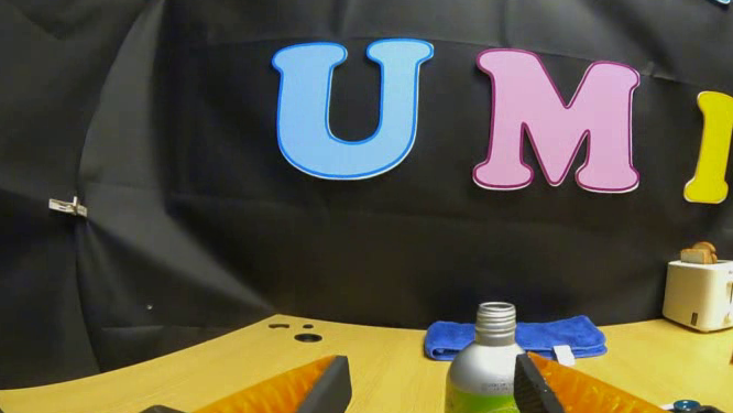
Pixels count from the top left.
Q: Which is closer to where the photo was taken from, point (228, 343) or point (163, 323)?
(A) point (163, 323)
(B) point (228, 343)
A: (B)
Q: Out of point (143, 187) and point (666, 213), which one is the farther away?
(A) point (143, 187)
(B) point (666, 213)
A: (A)
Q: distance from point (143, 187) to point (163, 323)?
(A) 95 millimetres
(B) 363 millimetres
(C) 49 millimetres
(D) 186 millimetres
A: (B)
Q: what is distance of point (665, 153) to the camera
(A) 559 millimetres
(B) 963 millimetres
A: (A)
